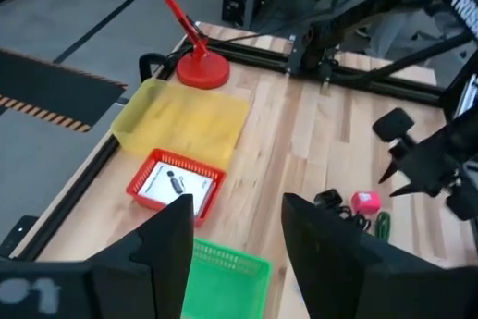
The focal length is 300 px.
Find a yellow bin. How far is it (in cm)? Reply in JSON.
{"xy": [177, 118], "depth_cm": 72.5}
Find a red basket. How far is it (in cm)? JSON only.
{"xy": [163, 156], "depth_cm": 58.9}
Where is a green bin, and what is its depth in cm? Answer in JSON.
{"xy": [228, 273], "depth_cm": 49.2}
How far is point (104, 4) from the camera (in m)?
2.890
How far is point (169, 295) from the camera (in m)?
0.068
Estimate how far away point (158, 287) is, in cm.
5.9
